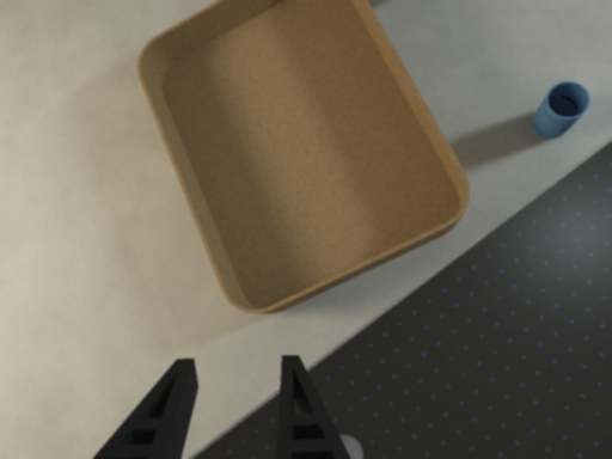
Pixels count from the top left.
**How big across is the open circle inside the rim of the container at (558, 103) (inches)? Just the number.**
1.1

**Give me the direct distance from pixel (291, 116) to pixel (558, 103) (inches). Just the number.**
9.1

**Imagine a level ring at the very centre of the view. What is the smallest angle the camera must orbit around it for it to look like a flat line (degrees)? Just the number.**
74

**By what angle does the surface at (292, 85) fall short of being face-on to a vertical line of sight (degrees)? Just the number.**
0

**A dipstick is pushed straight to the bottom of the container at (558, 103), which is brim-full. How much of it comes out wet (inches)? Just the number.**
1.5

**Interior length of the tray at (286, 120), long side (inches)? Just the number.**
10.9

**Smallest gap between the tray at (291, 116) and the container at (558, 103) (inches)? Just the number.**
3.0

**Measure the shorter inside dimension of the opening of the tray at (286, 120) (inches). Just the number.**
8.2

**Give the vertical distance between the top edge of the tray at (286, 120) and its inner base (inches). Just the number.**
1.6

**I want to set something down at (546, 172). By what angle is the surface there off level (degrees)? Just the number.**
0

